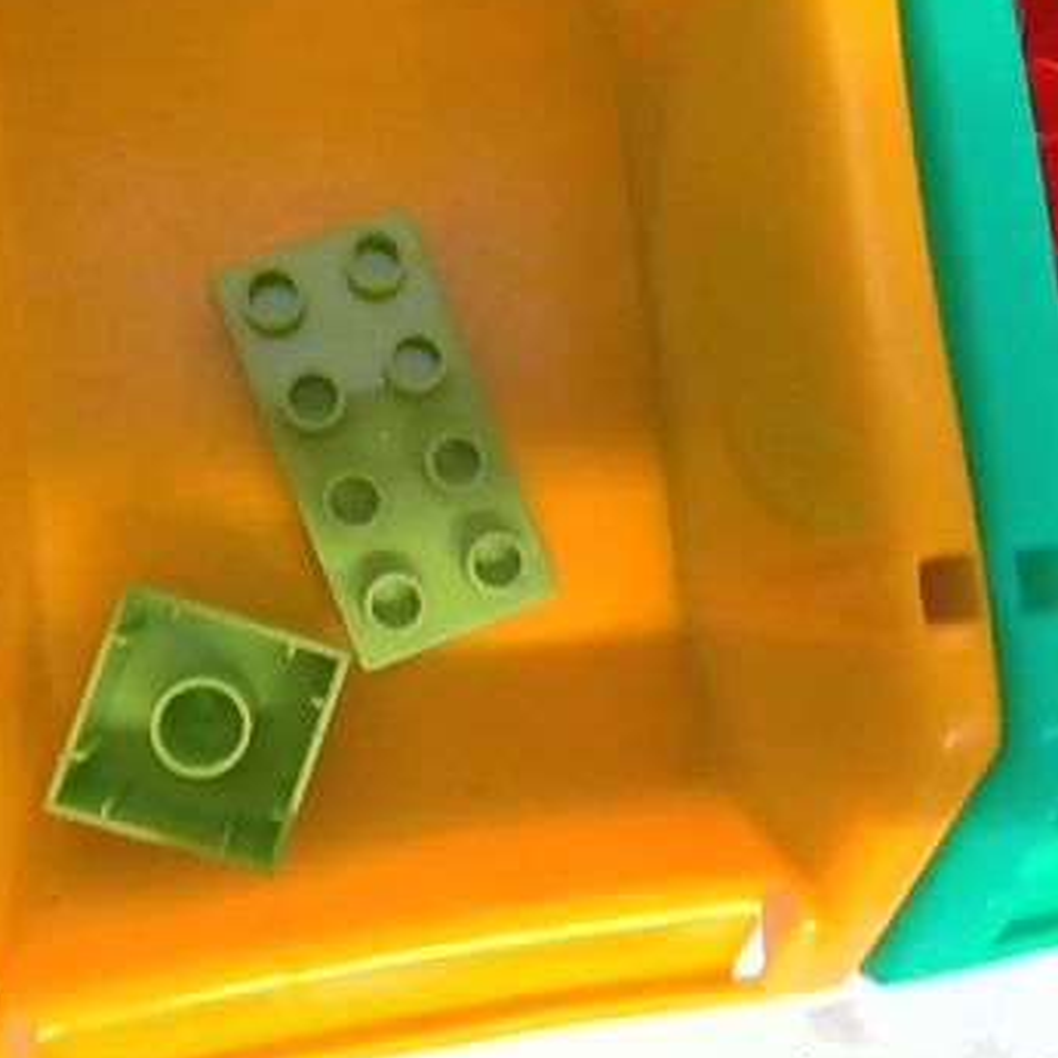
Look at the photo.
<question>To slide the square lime brick at (195, 724) toward the long lime brick at (385, 435), which way do I push it, right or left, from the camera's view?</question>
<answer>right</answer>
<question>Which way would a fan aimed from the square lime brick at (195, 724) at the long lime brick at (385, 435) push the air, right or left as seen by the camera?</question>
<answer>right</answer>
<question>Sliding the camera sideways to centre the green bin at (970, 318), which way should it move, left or right?</question>
<answer>right</answer>
